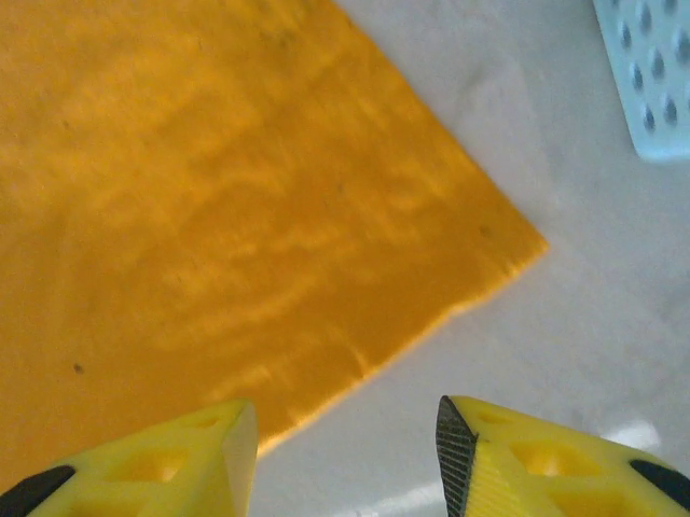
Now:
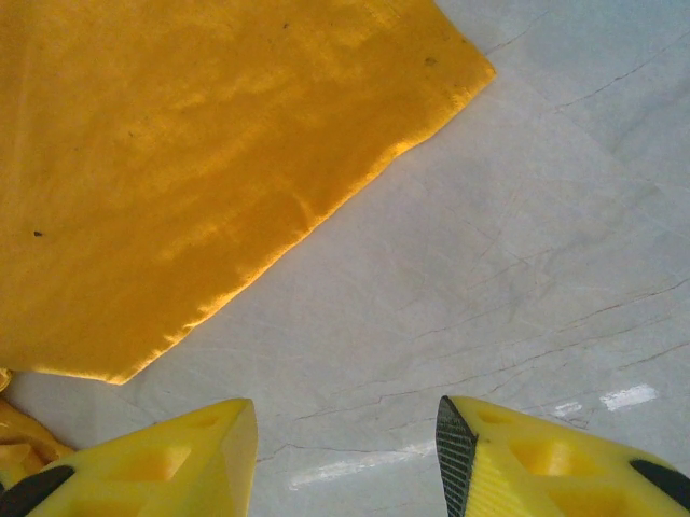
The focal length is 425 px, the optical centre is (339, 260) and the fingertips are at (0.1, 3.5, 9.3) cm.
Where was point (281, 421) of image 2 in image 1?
out of view
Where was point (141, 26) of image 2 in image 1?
[190, 179]
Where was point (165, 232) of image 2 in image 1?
[214, 373]
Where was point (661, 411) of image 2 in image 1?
out of view
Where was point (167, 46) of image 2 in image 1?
[218, 200]
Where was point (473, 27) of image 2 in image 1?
[526, 201]
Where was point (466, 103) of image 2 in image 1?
[520, 271]
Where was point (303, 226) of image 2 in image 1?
[357, 374]
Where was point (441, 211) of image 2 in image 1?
[496, 366]
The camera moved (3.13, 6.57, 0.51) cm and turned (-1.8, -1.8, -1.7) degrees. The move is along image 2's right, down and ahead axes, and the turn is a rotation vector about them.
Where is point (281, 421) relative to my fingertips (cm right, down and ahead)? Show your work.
In image 1: out of view, so can't triangulate
Depth by eye ≈ 22.6 cm
Right of the camera = (x − centre x) × depth ÷ focal length = (281 − 339) × 22.6 ÷ 425 = -3.1 cm
Down from the camera = (y − centre y) × depth ÷ focal length = (421 − 260) × 22.6 ÷ 425 = 8.6 cm
Offset = (right, down, depth) − fingertips = (-3.1, 8.6, 22.6) − (0.1, 3.5, 9.3) = (-3.2, 5.1, 13.3) cm
Between the fingers? no
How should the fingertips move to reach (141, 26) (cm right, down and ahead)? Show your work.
In image 1: (190, 179)
Lens distortion: small
With the camera's turn undone = (190, 179) rotated by (1.8, 1.8, 1.7) degrees = (207, 162)
Parallax in y = 162 − 26 = 136 px
Pixels from centre = 162 − 260 = -98 px
Depth = (focal length × move down − pixels from centre × move ahead) ÷ parallax = (425 × 6.57 − (-98) × 0.51) ÷ 136 = (2792.25 − (-49.98)) ÷ 136 = 2842.23 ÷ 136 = 20.9 cm
Right of the camera ≈ -9.9 cm
Down from the camera ≈ -11.7 cm
Offset = (right, down, depth) − fingertips = (-9.9, -11.7, 20.9) − (0.1, 3.5, 9.3) = (-10.0, -15.2, 11.6) cm
Between the fingers? no
